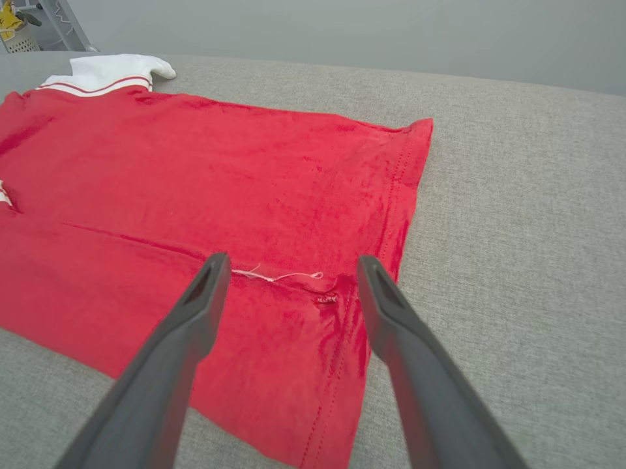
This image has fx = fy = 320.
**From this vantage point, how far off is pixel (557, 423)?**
15.9 cm.

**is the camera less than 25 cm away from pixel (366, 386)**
Yes.

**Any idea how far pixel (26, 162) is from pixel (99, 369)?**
22.4 cm.

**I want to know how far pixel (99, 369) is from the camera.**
17.2 cm.

